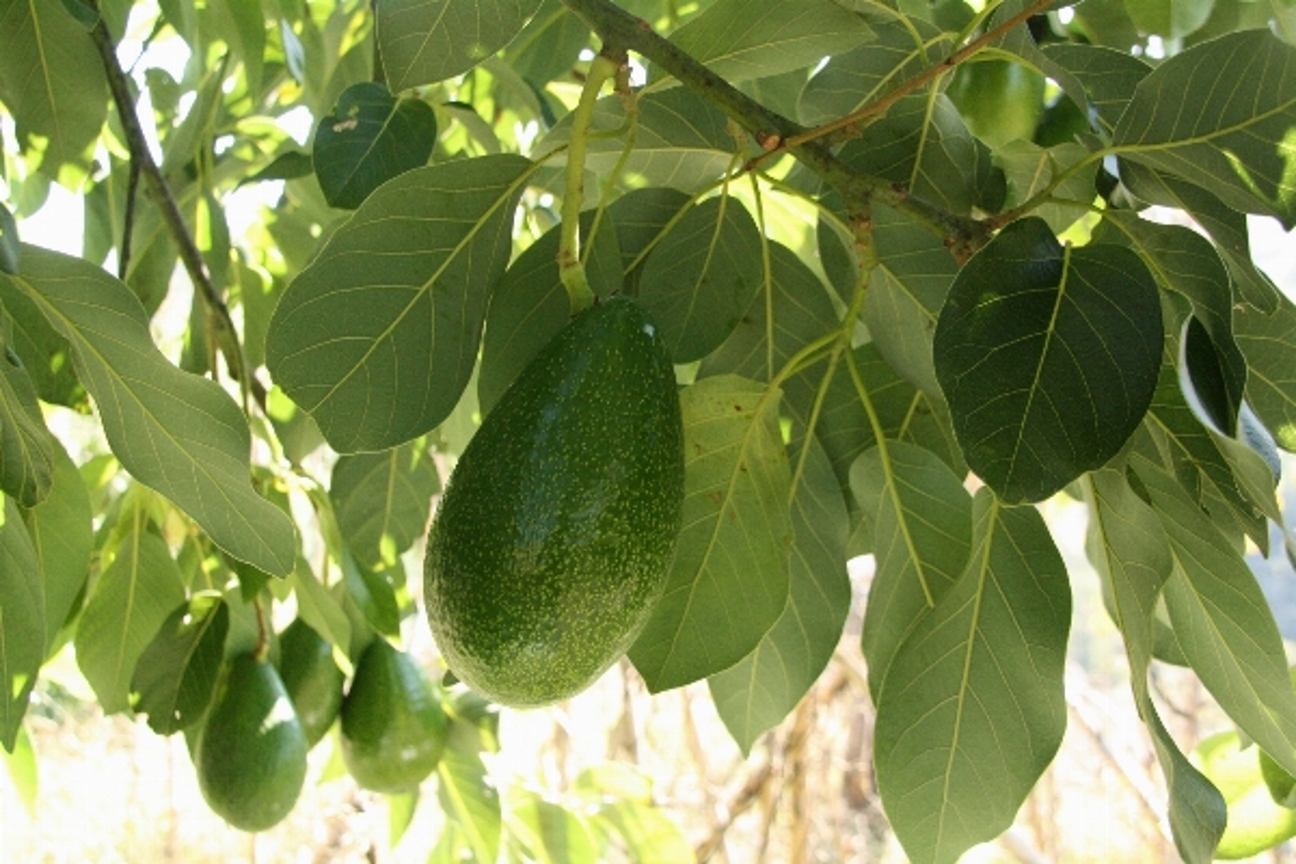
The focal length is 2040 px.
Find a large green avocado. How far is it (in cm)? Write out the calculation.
Location: (562, 515)
Endpoints: (497, 700), (636, 307)
Size in the image = √((636 - 497)² + (700 - 307)²) = 417 px
True size ≈ 13.2 cm
Depth = focal length · true size / size in the image = 2040 · 13.2 / 417 = 64.6 cm
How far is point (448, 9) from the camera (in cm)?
69.6
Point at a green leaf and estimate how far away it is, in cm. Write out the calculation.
Location: (722, 536)
Endpoints: (696, 679), (750, 381)
Size in the image = √((750 - 696)² + (679 - 381)²) = 303 px
True size ≈ 10.7 cm
Depth = focal length · true size / size in the image = 2040 · 10.7 / 303 = 72.0 cm
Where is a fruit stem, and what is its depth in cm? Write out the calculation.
Location: (577, 186)
Endpoints: (573, 314), (599, 55)
Size in the image = √((599 - 573)² + (314 - 55)²) = 260 px
True size ≈ 8.6 cm
Depth = focal length · true size / size in the image = 2040 · 8.6 / 260 = 67.5 cm
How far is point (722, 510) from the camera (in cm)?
72.2
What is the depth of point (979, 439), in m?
0.61
